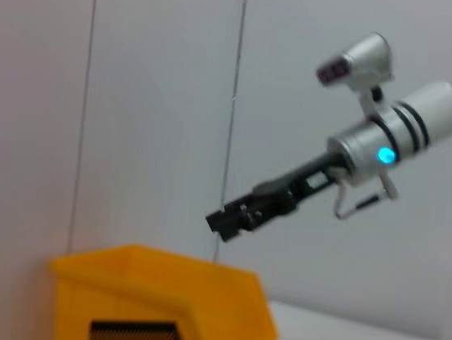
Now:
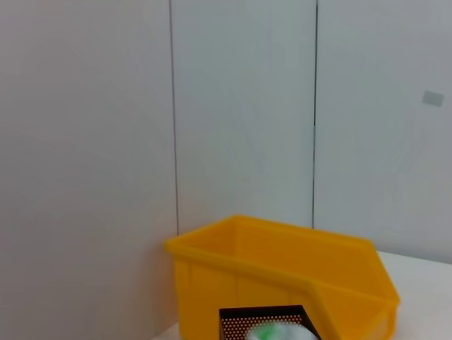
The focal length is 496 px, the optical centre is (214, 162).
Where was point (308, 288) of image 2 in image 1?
[186, 308]
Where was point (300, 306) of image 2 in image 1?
[175, 323]
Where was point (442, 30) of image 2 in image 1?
[342, 98]
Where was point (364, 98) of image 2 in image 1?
[271, 152]
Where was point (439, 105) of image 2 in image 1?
hidden
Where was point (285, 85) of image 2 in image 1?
[199, 129]
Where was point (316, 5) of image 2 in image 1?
[236, 62]
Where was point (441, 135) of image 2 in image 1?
[336, 193]
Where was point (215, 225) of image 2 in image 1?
[108, 251]
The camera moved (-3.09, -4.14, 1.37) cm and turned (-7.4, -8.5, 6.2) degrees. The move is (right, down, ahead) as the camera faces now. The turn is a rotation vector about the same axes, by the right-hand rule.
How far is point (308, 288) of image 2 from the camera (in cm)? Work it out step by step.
In image 1: (186, 308)
Lens distortion: small
With the camera's turn undone = (186, 308) rotated by (7.4, 8.5, -6.2) degrees = (272, 239)
Parallax in y = 239 − 288 = -49 px
Pixels from centre = 239 − 162 = 77 px
Depth = (focal length × move down − pixels from centre × move ahead) ÷ parallax = (496 × (-4.14) − 77 × 1.37) ÷ (-49) = (-2053.44 − 105.49) ÷ (-49) = -2158.93 ÷ (-49) = 44.1 cm
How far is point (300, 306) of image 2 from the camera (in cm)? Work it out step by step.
In image 1: (175, 323)
Lens distortion: small
With the camera's turn undone = (175, 323) rotated by (7.4, 8.5, -6.2) degrees = (262, 254)
Parallax in y = 254 − 306 = -52 px
Pixels from centre = 254 − 162 = 92 px
Depth = (focal length × move down − pixels from centre × move ahead) ÷ parallax = (496 × (-4.14) − 92 × 1.37) ÷ (-52) = (-2053.44 − 126.04) ÷ (-52) = -2179.48 ÷ (-52) = 41.9 cm
